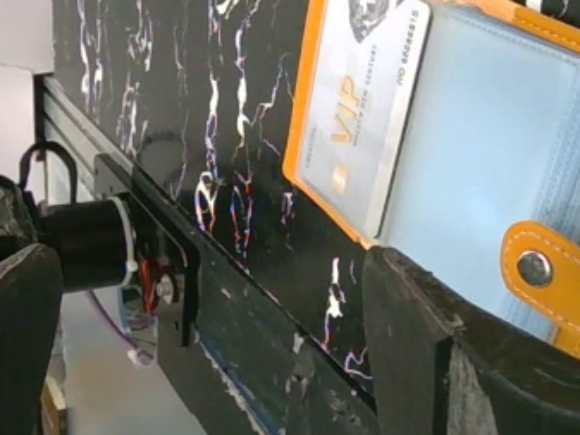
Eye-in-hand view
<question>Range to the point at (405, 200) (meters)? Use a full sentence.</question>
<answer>Looking through the camera, the point at (405, 200) is about 0.251 m away.</answer>
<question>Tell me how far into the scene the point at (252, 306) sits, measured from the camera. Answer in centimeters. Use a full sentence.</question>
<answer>The camera sees the point at (252, 306) at a depth of 39.2 cm.</answer>
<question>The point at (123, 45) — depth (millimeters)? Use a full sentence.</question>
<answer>Looking through the camera, the point at (123, 45) is about 521 mm away.</answer>
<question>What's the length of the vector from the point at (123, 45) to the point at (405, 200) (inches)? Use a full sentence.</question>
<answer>Taking depth into account, the point at (123, 45) and the point at (405, 200) are 13.1 in apart.</answer>
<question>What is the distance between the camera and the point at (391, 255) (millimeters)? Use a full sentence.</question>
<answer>The camera is separated from the point at (391, 255) by 136 mm.</answer>
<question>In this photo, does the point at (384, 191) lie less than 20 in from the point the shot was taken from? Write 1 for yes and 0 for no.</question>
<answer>1</answer>
